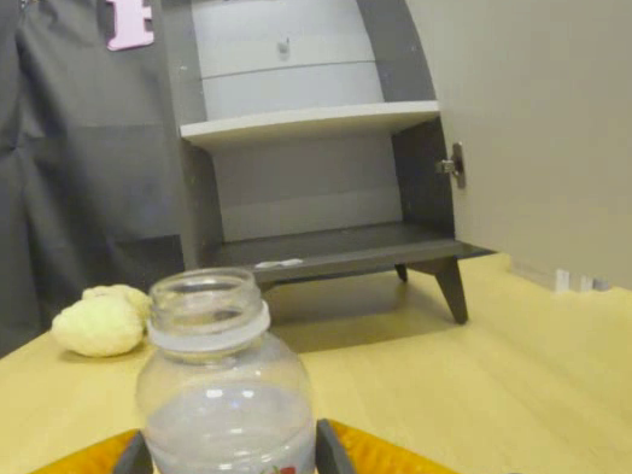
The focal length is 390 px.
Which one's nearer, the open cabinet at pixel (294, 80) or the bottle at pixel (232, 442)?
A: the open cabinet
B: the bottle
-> B
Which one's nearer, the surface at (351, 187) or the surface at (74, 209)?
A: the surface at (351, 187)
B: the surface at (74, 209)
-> A
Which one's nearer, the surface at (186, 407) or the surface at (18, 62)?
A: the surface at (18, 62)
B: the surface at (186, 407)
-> B
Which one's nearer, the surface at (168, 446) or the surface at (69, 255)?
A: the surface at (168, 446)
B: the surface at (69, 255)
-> A
